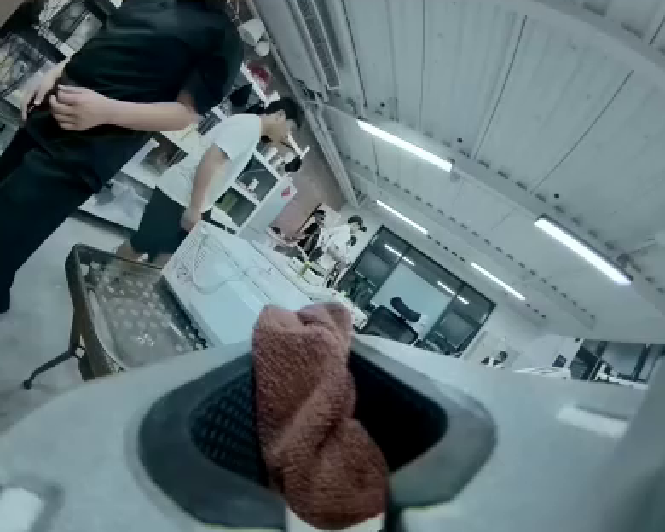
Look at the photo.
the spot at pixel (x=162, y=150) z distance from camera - 217.7 centimetres
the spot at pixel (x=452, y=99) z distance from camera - 205.6 centimetres
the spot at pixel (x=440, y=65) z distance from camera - 175.6 centimetres
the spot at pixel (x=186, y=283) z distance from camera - 73.8 centimetres
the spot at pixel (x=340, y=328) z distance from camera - 10.4 centimetres
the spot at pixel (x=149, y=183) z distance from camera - 178.5 centimetres
